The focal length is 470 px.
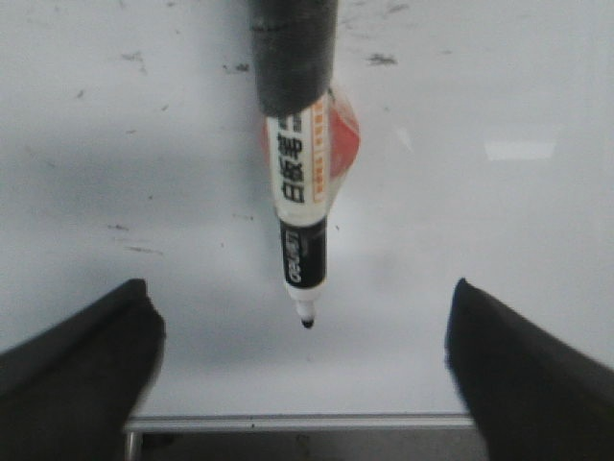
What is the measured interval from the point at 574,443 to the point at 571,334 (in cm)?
17.9

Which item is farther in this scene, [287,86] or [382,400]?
[382,400]

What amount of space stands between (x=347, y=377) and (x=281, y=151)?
18.3 cm

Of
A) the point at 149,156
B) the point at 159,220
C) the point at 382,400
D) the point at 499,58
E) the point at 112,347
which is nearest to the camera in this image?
the point at 112,347

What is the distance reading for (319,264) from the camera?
0.148 metres

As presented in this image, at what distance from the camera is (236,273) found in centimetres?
19.7

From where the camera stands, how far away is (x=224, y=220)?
0.174 meters

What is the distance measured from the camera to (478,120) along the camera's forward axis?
14.4 cm

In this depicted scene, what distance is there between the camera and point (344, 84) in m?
0.136

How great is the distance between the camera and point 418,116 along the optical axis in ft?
0.471

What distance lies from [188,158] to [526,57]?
105 mm

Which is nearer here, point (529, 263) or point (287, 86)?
point (287, 86)

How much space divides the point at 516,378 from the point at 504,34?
0.089 m

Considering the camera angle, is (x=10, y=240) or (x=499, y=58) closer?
(x=499, y=58)

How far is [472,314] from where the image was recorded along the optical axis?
0.099 metres

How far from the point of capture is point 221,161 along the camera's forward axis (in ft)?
0.508

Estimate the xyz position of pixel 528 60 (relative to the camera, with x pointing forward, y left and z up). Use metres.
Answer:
(0.131, -0.061, 0.041)

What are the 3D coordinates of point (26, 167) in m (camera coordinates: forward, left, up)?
(0.157, 0.093, 0.014)

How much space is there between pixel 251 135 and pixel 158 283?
0.089 metres

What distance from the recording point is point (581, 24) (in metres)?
0.125

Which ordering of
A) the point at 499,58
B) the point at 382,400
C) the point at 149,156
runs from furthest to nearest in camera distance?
the point at 382,400 → the point at 149,156 → the point at 499,58

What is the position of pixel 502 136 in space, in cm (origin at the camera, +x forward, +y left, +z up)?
(14.8, -6.1, 2.3)

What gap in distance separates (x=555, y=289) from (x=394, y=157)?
0.343 ft
